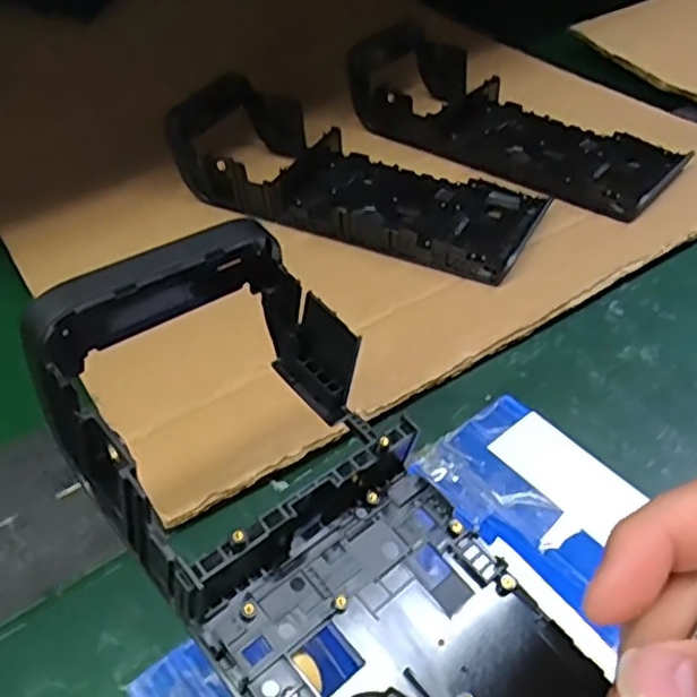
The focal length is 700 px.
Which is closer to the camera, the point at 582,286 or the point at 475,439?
the point at 475,439

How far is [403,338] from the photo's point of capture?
0.334 m

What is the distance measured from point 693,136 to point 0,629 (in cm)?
48.6

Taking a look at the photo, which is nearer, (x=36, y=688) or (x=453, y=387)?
(x=36, y=688)

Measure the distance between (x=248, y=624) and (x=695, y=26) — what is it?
0.773 meters

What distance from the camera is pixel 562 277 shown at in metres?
0.362

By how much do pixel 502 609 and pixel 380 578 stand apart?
1.30 inches

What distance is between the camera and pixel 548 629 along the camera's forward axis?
0.600 feet

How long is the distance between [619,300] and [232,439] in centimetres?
21.3

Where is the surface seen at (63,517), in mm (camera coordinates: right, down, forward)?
(-113, 67, 278)

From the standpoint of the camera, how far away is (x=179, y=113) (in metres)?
0.417

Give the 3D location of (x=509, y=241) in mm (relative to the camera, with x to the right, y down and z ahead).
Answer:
(89, -59, 388)

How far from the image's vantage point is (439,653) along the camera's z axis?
0.173m

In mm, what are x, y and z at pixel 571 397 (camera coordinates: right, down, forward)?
(102, 22, 321)

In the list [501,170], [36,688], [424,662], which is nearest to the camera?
[424,662]

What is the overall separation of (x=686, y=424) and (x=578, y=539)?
8.7 centimetres

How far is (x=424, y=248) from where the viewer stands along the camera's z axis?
372 millimetres

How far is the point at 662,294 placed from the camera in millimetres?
367

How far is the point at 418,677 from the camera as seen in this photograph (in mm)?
168

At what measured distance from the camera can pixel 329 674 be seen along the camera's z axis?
0.166 metres

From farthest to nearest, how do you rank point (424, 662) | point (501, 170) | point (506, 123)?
point (506, 123), point (501, 170), point (424, 662)

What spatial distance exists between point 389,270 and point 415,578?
0.712 feet
